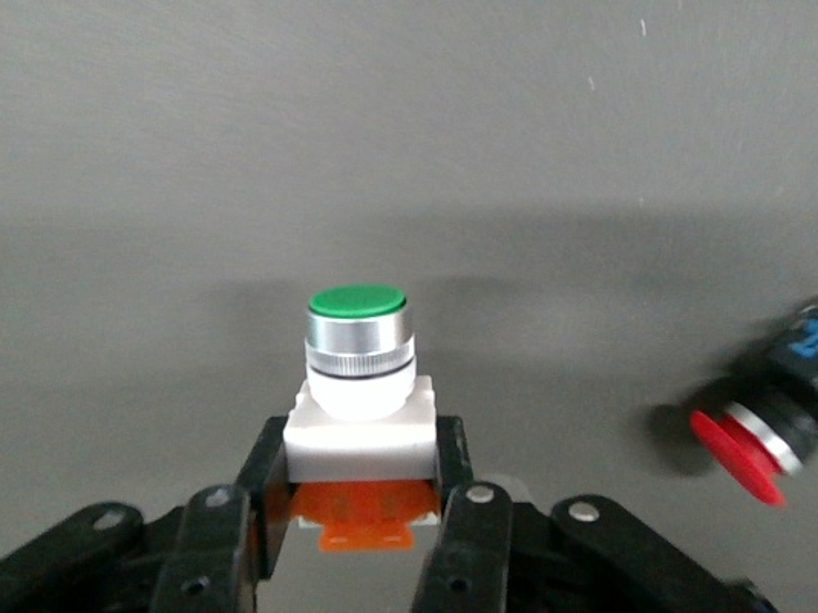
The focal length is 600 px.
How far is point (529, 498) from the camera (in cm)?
23.8
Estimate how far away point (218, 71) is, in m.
0.20
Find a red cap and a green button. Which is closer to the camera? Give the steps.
Red cap: at (732, 445), depth ≈ 20.5 cm
Green button: at (359, 299), depth ≈ 15.2 cm
Compare the depths: 15.2 < 20.5
Answer: green button
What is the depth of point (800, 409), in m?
0.20
